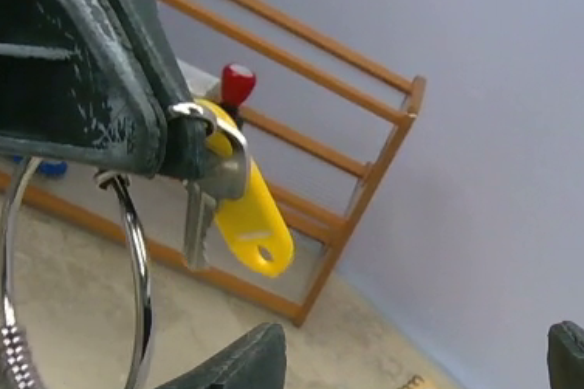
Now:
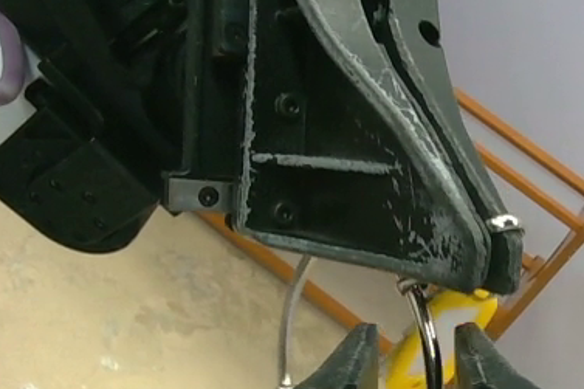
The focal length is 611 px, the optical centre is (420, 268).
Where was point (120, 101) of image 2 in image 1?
moved
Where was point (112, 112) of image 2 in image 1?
moved
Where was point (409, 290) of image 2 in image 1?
moved
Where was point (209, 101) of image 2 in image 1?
moved
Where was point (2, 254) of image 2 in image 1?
out of view
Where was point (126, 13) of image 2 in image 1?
moved
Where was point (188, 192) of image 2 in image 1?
out of view
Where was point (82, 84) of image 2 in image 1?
moved
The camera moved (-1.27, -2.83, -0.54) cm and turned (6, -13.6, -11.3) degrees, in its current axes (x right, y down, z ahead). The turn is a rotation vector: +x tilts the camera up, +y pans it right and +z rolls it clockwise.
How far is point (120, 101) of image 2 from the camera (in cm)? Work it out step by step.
Same point in image 1: it moved, so can't triangulate
Estimated depth ≈ 23.0 cm
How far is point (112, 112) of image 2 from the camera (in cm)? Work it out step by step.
Same point in image 1: it moved, so can't triangulate
Estimated depth ≈ 23.4 cm
